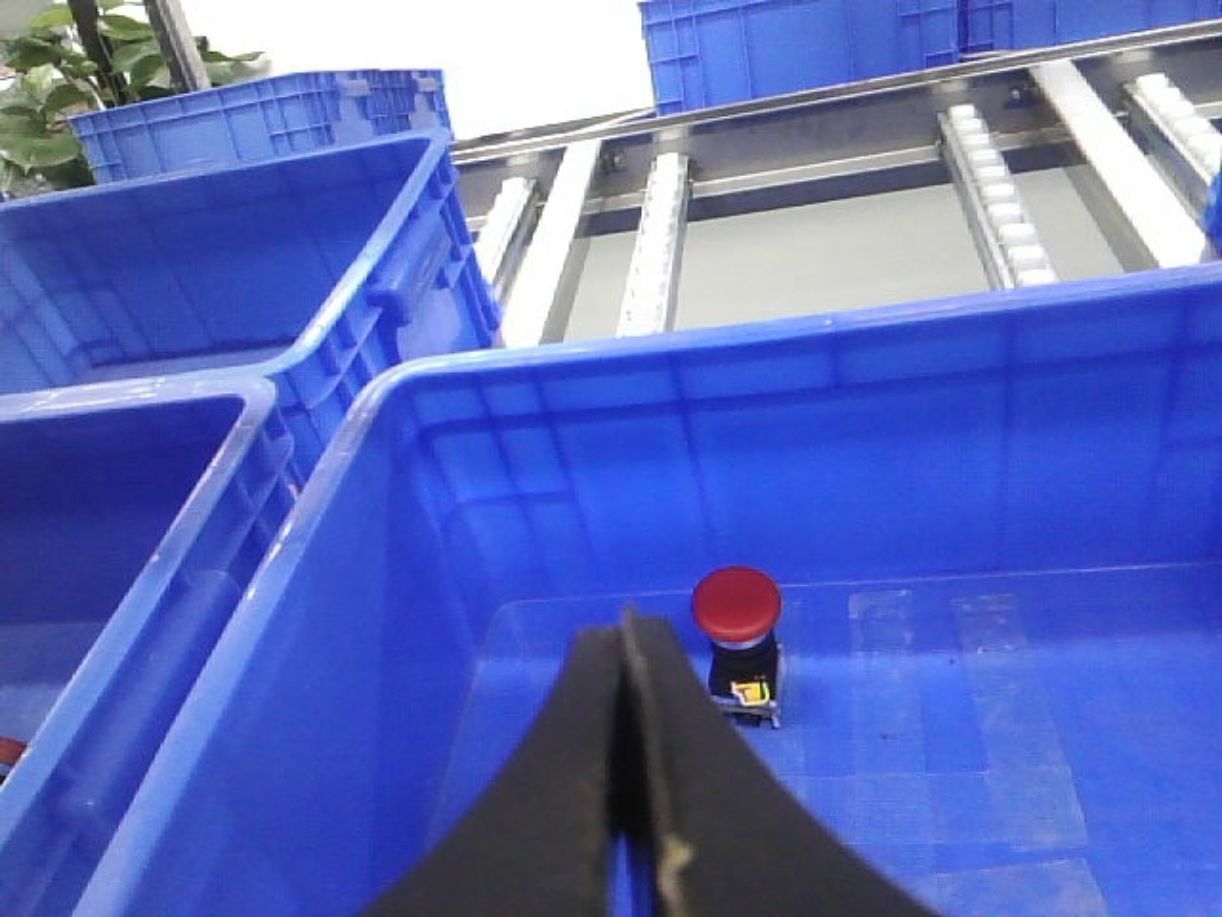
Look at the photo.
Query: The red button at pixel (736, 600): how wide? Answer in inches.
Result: 1.4
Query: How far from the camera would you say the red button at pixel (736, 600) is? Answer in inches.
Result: 15.8
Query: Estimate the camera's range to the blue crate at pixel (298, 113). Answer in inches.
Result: 57.9
